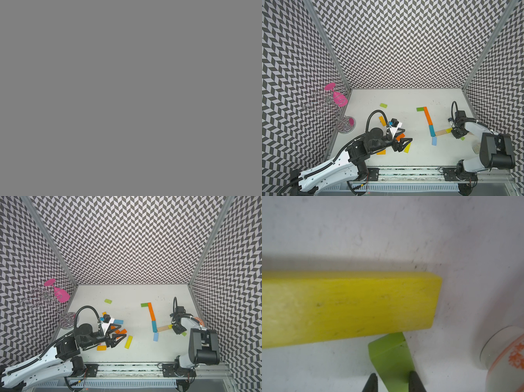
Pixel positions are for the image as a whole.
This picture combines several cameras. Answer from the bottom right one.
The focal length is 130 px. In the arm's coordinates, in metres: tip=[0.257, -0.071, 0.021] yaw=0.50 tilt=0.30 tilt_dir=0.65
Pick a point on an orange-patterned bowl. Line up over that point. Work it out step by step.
Orange-patterned bowl: pixel (521, 367)
Spot straight below the gripper: (390, 381)
Offset right in the picture ≈ 0.081 m
Offset up in the picture ≈ 0.016 m
Picture right, in the arm's axes = (cos(yaw), sin(yaw)) = (cos(0.50), sin(0.50)) = (0.878, 0.479)
Picture up, in the arm's axes = (-sin(yaw), cos(yaw)) = (-0.479, 0.878)
Move = offset right × picture right + offset up × picture up = 0.081 × (0.878, 0.479) + 0.016 × (-0.479, 0.878) = (0.063, 0.053) m
New position = tip + move = (0.257, -0.071) + (0.063, 0.053) = (0.320, -0.018) m
Length of the move = √(0.063² + 0.053²) = 0.082 m
Already lined up (within 0.02 m)? 0.082 ≥ 0.02, so no
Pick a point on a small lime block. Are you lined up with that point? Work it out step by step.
Small lime block: pixel (388, 352)
Spot straight below the gripper: (390, 381)
Offset right in the picture ≈ -0.003 m
Offset up in the picture ≈ 0.029 m
Picture right, in the arm's axes = (cos(yaw), sin(yaw)) = (cos(0.50), sin(0.50)) = (0.878, 0.479)
Picture up, in the arm's axes = (-sin(yaw), cos(yaw)) = (-0.479, 0.878)
Move = offset right × picture right + offset up × picture up = -0.003 × (0.878, 0.479) + 0.029 × (-0.479, 0.878) = (-0.017, 0.024) m
New position = tip + move = (0.257, -0.071) + (-0.017, 0.024) = (0.240, -0.047) m
Length of the move = √((-0.017)² + 0.024²) = 0.029 m
Lined up (within 0.02 m)? 0.029 ≥ 0.02, so no
